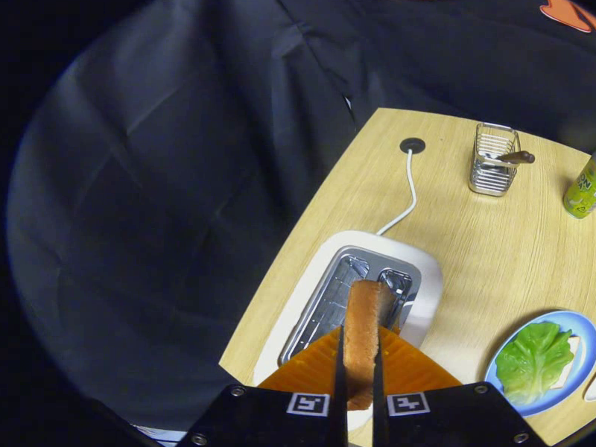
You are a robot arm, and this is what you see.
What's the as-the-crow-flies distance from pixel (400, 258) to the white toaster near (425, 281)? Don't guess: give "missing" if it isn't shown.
0.032 m
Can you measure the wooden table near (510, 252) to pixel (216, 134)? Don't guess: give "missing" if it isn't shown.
0.757 m
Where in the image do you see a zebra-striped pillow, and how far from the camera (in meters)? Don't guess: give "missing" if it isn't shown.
missing
